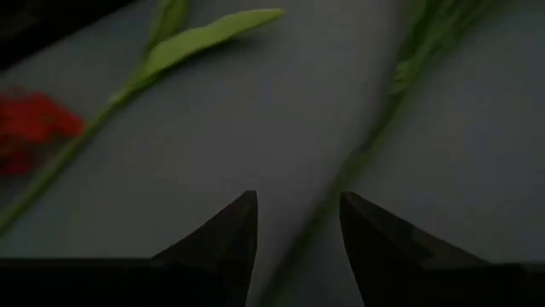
Based on this wrist cam shot, is the green stem at <367, 153> left of where the TCP is now?
=> no
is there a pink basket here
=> no
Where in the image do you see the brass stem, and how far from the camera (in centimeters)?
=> not in the image
Point to the red blossom.
=> <27, 129>
